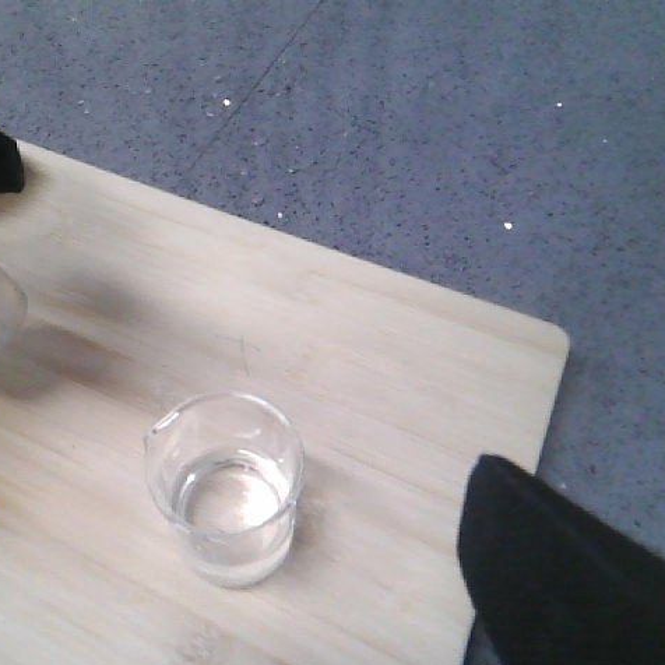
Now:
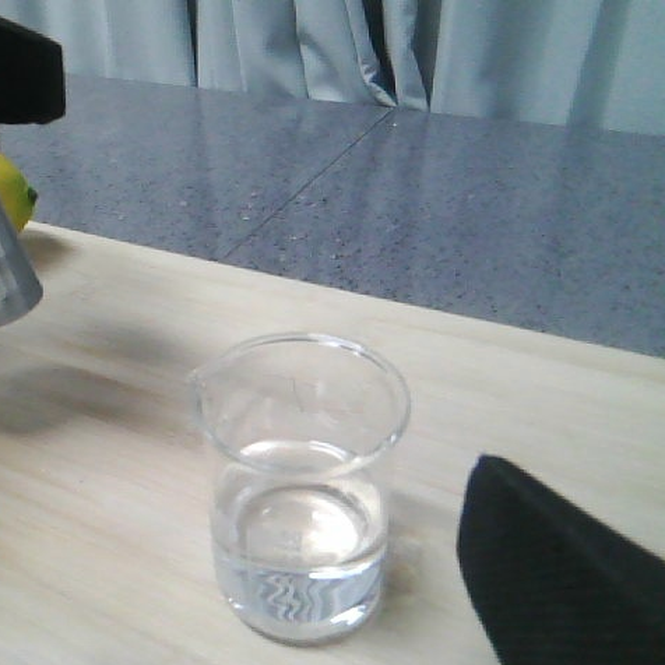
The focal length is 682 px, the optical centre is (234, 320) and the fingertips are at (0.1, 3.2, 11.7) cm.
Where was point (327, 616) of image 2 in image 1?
[251, 568]
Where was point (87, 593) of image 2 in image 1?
[83, 545]
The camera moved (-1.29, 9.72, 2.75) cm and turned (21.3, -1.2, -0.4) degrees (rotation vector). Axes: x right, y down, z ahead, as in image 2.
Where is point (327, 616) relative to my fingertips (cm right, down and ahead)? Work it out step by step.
Match in image 1: (251, 568)
Lens distortion: small
Corrected for the turn = (251, 568) rotated by (-21.3, 1.2, 0.4) degrees = (268, 919)
Parallax in y = 919 − 616 = 303 px
Pixels from centre = 919 − 320 = 599 px
Depth = (focal length × move down − pixels from centre × move ahead) ÷ parallax = (682 × 9.72 − 599 × 2.75) ÷ 303 = (6629.04 − 1647.25) ÷ 303 = 4981.79 ÷ 303 = 16.4 cm
Right of the camera = (x − centre x) × depth ÷ focal length = (327 − 234) × 16.4 ÷ 682 = 2.2 cm
Down from the camera = (y − centre y) × depth ÷ focal length = (616 − 320) × 16.4 ÷ 682 = 7.1 cm
Offset = (right, down, depth) − fingertips = (2.2, 7.1, 16.4) − (0.1, 3.2, 11.7) = (2.1, 3.9, 4.7) cm
Between the fingers? no
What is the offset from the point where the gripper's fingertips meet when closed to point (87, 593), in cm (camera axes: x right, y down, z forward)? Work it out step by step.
Match in image 1: (83, 545)
Lens distortion: small
Corrected for the turn = (83, 545) rotated by (-21.3, 1.2, 0.4) degrees = (62, 880)
Parallax in y = 880 − 593 = 287 px
Pixels from centre = 880 − 320 = 560 px
Depth = (focal length × move down − pixels from centre × move ahead) ÷ parallax = (682 × 9.72 − 560 × 2.75) ÷ 287 = (6629.04 − 1540) ÷ 287 = 5089.04 ÷ 287 = 17.7 cm
Right of the camera = (x − centre x) × depth ÷ focal length = (87 − 234) × 17.7 ÷ 682 = -3.8 cm
Down from the camera = (y − centre y) × depth ÷ focal length = (593 − 320) × 17.7 ÷ 682 = 7.1 cm
Offset = (right, down, depth) − fingertips = (-3.8, 7.1, 17.7) − (0.1, 3.2, 11.7) = (-3.9, 3.9, 6.0) cm
Between the fingers? no
